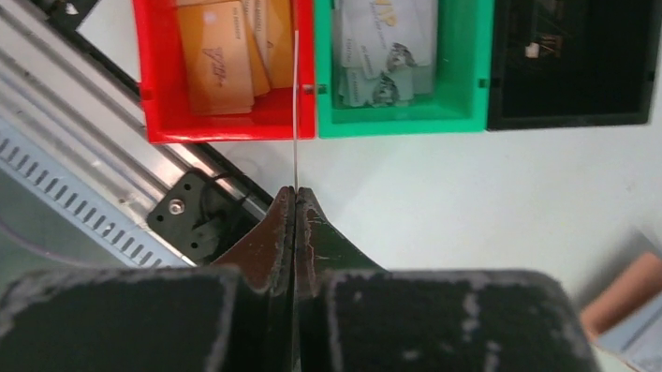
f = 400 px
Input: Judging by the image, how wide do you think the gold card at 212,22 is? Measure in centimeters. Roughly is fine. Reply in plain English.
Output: The real width of the gold card at 212,22 is roughly 5 cm.
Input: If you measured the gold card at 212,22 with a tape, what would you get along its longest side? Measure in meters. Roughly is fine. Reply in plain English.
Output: Judging from the image, the gold card at 212,22 is about 0.09 m long.
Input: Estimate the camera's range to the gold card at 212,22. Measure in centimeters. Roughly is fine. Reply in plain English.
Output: Seen from the camera, the gold card at 212,22 lies at a depth of 33 cm.
